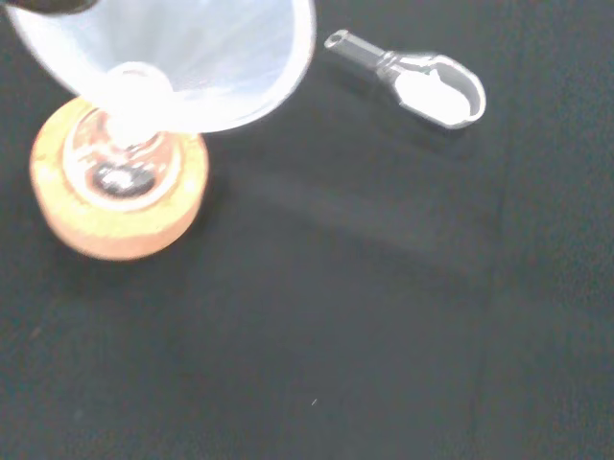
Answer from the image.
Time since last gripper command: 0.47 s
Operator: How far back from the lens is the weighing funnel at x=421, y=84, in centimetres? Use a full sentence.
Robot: From where the picture was taken, the weighing funnel at x=421, y=84 is about 37.9 cm away.
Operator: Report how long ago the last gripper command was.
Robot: 0.47 s ago
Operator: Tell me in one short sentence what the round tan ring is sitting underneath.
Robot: The round tan ring is under a clear glass vessel with a funnel on top.
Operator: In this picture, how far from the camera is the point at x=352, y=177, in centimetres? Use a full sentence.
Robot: The point at x=352, y=177 lies at roughly 34.6 cm from the camera.
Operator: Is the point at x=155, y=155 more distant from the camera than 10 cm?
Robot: Yes.
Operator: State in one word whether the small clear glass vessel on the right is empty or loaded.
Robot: Loaded
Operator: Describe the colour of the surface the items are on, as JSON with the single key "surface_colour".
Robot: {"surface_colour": "black"}
